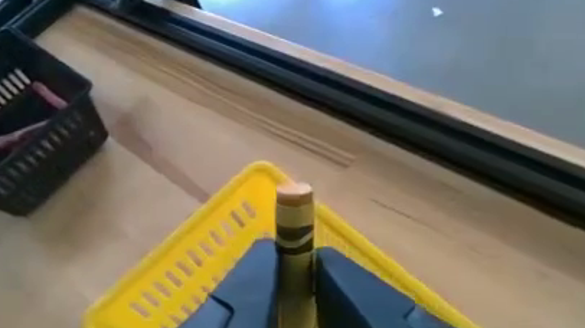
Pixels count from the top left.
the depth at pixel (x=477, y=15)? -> 158.1 centimeters
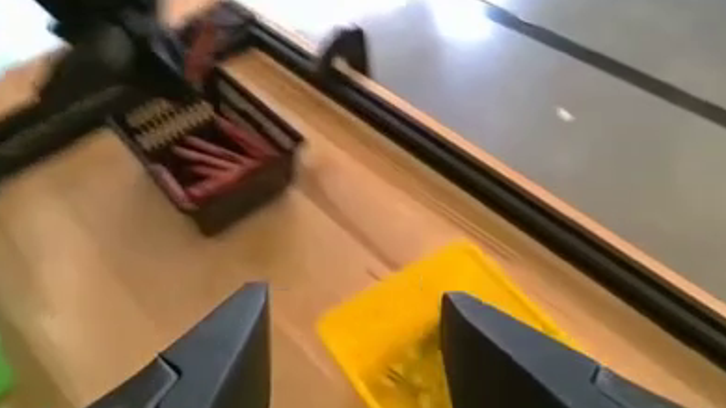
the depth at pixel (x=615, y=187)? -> 165.3 centimeters
